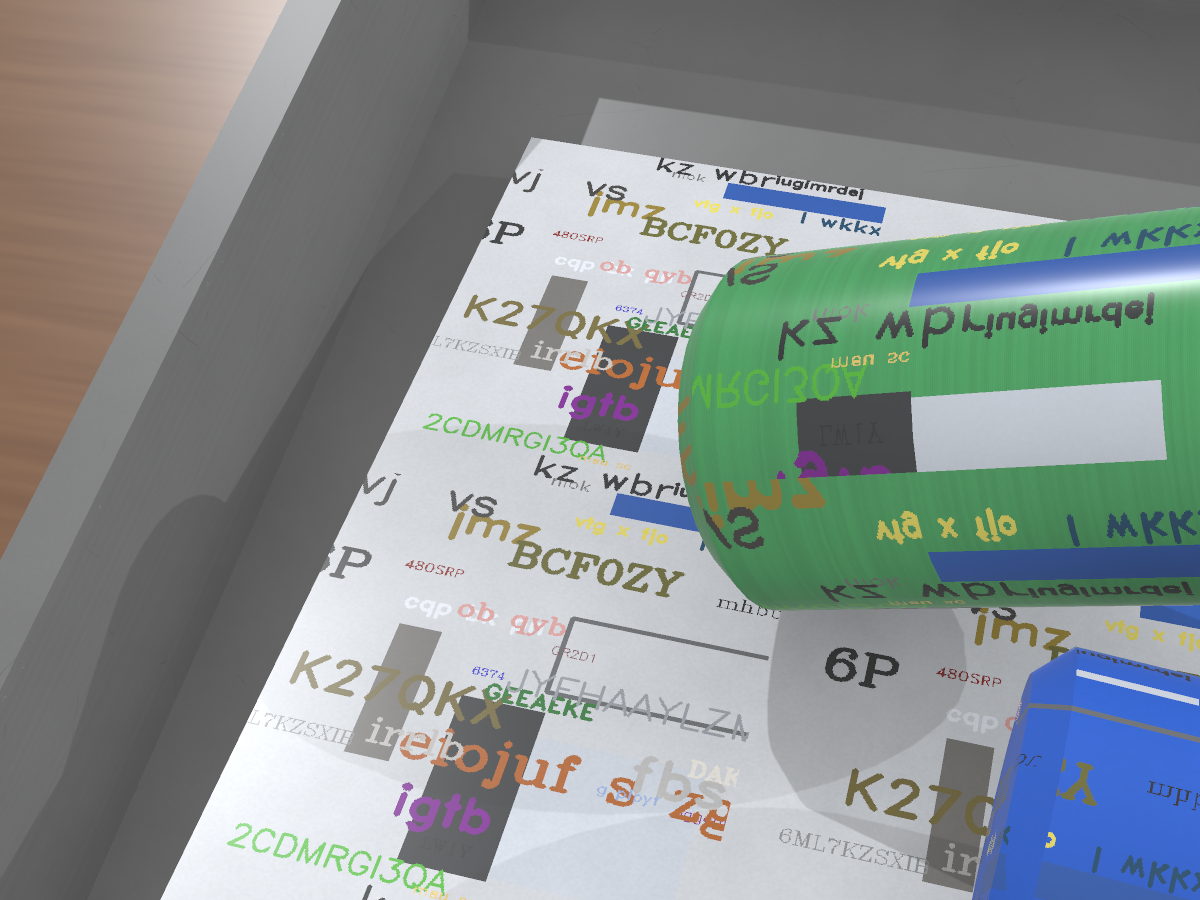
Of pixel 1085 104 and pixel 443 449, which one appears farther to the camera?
pixel 1085 104

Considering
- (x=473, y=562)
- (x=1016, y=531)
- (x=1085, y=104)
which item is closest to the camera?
(x=1016, y=531)

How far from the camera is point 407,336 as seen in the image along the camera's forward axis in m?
0.49

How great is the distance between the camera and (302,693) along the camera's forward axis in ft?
1.25

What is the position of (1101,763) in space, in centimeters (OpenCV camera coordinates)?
(7.6, 4.8, 28.5)

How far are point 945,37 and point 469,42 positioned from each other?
0.448 feet

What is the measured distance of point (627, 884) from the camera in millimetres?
351

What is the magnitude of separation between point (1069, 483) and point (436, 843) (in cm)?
13.6

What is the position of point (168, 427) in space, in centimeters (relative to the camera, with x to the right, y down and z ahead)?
(-9.6, -0.5, 41.7)

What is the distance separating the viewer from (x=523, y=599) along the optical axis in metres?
0.40

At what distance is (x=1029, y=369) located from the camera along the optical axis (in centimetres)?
32.2

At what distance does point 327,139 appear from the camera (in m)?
0.47

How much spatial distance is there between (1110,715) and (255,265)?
9.32 inches

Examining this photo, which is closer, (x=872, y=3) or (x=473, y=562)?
(x=473, y=562)

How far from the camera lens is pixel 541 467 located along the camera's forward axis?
0.42 meters

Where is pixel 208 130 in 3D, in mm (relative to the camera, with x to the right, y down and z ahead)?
(-114, -93, 546)

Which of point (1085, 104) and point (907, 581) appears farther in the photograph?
point (1085, 104)

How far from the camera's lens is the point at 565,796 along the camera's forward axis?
364 mm

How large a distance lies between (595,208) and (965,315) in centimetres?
17.5

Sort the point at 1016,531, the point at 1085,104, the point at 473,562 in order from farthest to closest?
the point at 1085,104, the point at 473,562, the point at 1016,531

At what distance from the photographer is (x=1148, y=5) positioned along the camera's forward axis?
0.52m

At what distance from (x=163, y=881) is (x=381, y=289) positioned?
0.547 ft

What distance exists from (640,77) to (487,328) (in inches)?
4.47
